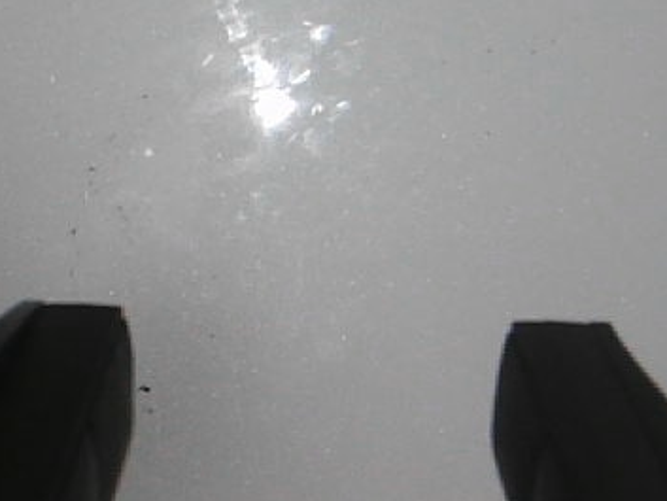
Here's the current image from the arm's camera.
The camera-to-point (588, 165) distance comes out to 28.6 centimetres.
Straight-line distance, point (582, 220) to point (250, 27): 12.3 centimetres.
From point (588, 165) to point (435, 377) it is 8.3 centimetres.
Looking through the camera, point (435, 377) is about 26.3 centimetres away.
